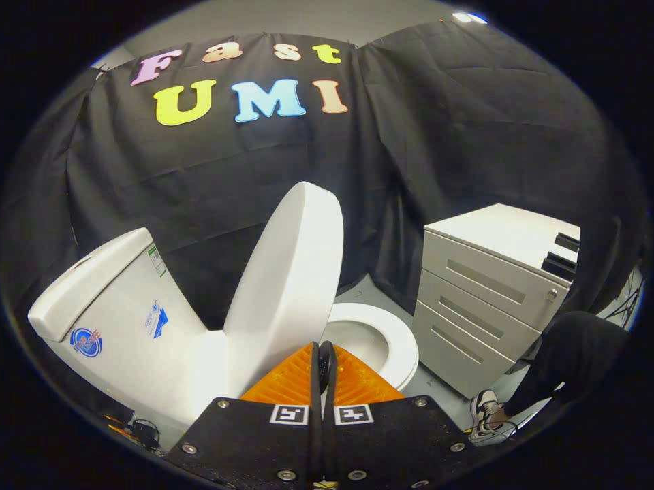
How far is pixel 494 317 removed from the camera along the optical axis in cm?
34.0

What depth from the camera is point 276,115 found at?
856 mm

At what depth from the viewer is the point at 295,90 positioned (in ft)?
2.836

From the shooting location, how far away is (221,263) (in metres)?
0.913

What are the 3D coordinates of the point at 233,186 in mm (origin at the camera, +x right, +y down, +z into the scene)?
(-393, -288, 855)

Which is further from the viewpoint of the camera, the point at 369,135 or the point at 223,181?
the point at 369,135

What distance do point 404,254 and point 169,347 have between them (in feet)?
3.455

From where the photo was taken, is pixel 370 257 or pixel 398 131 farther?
pixel 370 257

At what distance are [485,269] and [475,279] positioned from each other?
0.121 ft

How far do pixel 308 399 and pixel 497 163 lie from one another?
980mm

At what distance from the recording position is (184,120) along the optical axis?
685mm

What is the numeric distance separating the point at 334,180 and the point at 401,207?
1.200 ft

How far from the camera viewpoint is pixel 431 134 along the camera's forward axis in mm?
838

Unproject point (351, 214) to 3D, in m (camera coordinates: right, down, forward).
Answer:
(0.127, -0.183, 1.131)

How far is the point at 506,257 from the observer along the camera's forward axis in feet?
0.989

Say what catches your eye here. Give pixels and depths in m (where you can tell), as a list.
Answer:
- pale grey drawer cabinet [490,286]: 0.345 m
- light sneaker [487,412]
- grey floor [429,384]: 0.540 m
- uncovered toilet seat [392,340]: 0.349 m
- cistern [116,306]

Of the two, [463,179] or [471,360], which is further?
[463,179]

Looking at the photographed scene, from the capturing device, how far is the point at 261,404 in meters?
0.064
